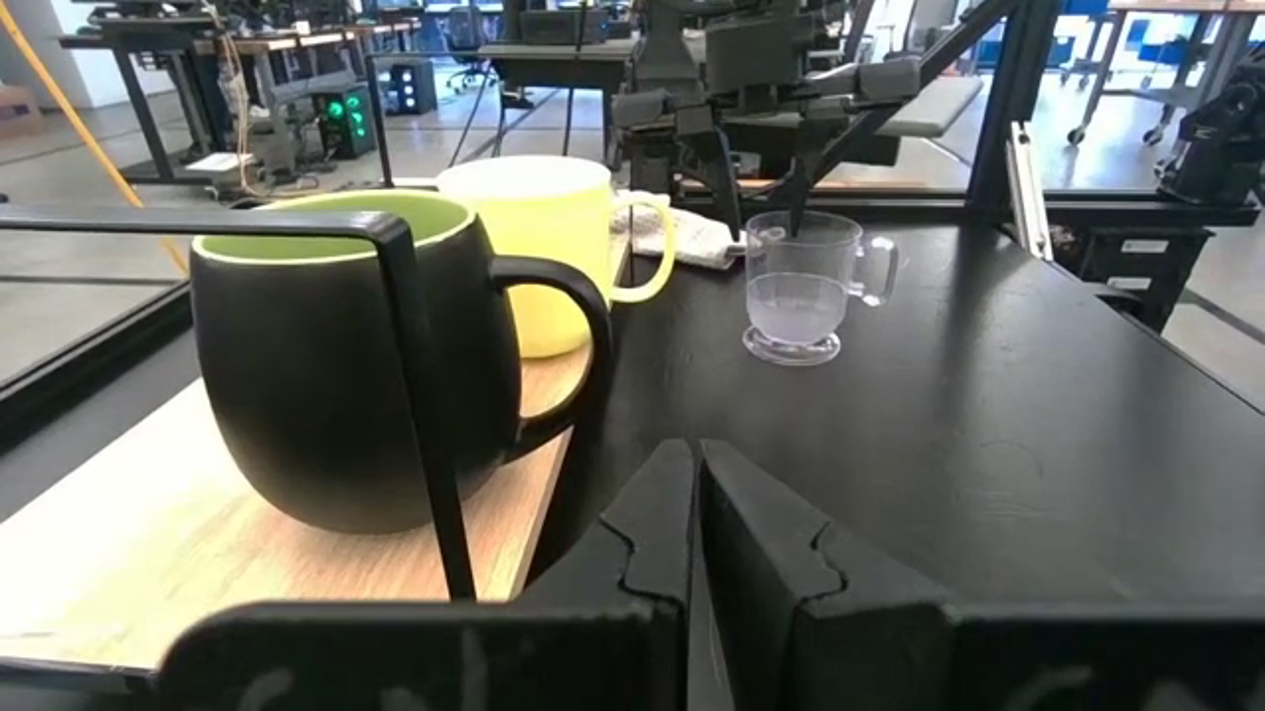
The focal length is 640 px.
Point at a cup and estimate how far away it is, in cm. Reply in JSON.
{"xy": [801, 267], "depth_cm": 41.1}
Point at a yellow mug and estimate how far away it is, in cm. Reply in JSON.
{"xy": [542, 198], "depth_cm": 31.6}
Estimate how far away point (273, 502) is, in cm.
23.3
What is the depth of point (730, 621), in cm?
8.3
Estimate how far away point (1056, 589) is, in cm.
27.6
